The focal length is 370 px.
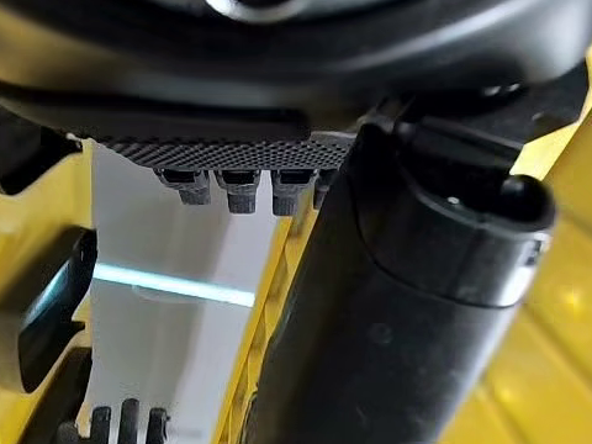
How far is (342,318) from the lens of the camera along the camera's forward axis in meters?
0.069

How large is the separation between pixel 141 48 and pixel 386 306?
0.055 meters

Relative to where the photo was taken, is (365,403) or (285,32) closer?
(285,32)

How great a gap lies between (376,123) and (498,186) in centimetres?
2.1

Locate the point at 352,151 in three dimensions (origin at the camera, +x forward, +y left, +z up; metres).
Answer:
(0.066, -0.010, 0.012)

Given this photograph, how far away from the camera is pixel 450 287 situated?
0.063 metres

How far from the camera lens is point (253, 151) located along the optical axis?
3.36 inches

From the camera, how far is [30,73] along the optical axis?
0.060m

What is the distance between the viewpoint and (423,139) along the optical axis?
0.059 m

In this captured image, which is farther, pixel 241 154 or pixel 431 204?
pixel 241 154

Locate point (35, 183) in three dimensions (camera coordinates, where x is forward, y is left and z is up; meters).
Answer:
(0.154, 0.110, 0.016)

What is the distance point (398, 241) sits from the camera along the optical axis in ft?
0.201

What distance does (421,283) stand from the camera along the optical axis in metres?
0.063

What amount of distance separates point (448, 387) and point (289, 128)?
0.057m

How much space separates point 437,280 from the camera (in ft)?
0.205

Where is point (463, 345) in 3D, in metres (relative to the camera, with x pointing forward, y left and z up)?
(0.068, -0.030, -0.022)

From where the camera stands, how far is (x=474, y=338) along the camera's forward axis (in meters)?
0.067

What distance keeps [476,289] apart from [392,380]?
25 millimetres

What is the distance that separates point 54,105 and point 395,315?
2.75 inches

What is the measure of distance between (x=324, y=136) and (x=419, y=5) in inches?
1.00

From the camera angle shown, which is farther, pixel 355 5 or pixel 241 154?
pixel 241 154
